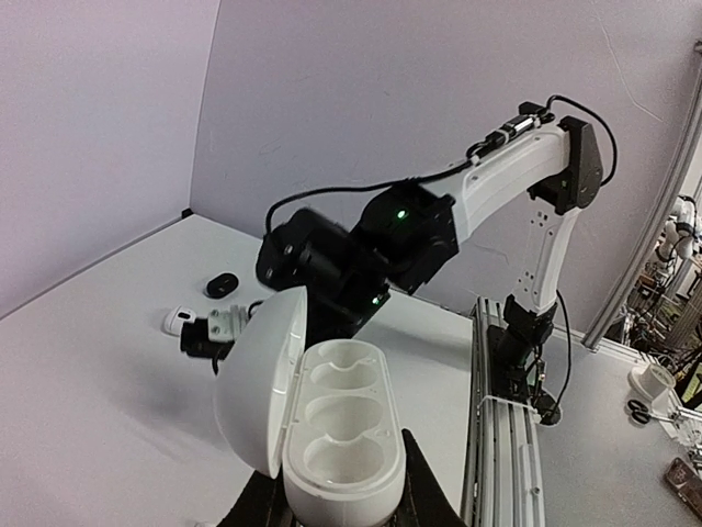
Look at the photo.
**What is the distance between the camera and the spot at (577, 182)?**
36.0 centimetres

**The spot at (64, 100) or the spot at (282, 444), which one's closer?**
the spot at (282, 444)

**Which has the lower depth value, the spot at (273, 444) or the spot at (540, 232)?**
the spot at (273, 444)

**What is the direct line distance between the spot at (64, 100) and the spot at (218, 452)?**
55.9 centimetres

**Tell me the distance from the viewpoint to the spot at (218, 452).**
37.2 centimetres

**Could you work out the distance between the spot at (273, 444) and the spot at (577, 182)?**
42.4 centimetres

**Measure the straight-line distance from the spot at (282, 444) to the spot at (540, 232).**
48.5 centimetres

